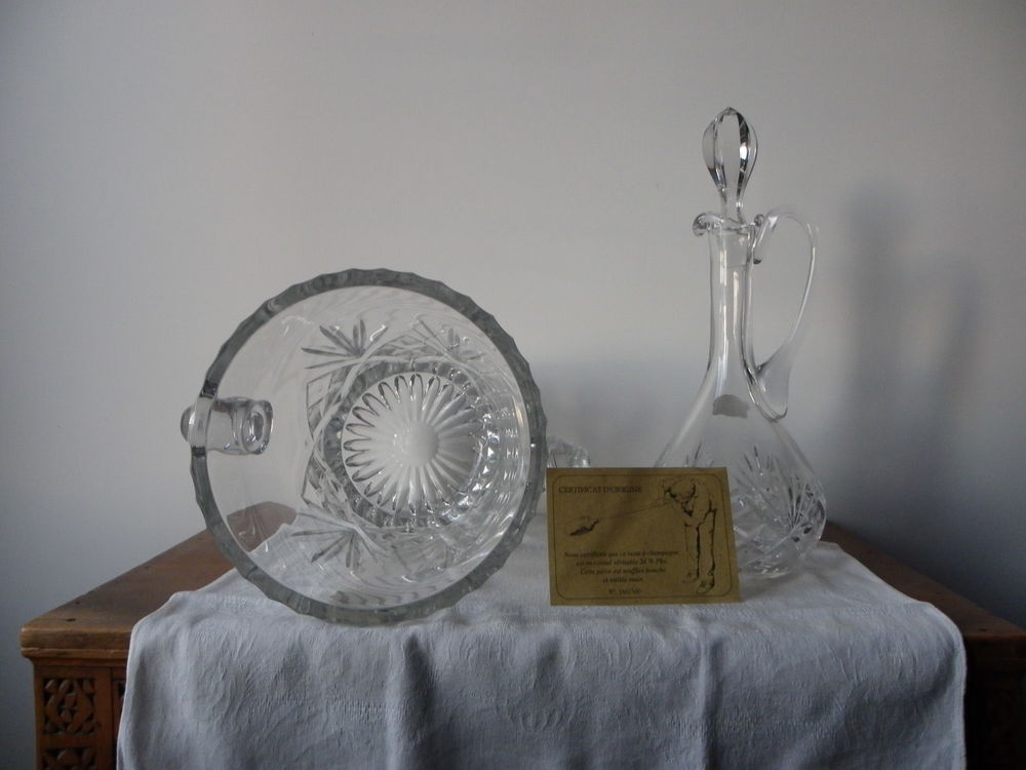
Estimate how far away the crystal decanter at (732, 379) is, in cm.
55.5
